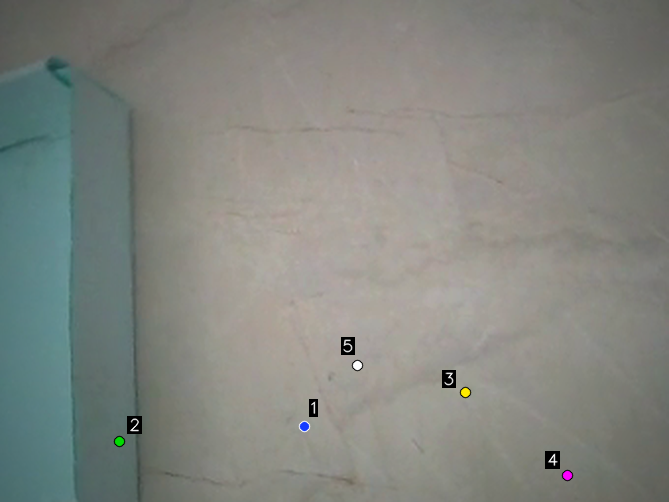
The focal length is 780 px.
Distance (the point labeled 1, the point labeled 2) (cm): 6.2
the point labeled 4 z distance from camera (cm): 21.3
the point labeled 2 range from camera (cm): 25.4
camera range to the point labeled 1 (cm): 24.4
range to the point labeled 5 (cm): 24.2
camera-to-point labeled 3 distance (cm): 22.8
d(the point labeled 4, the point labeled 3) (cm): 3.5
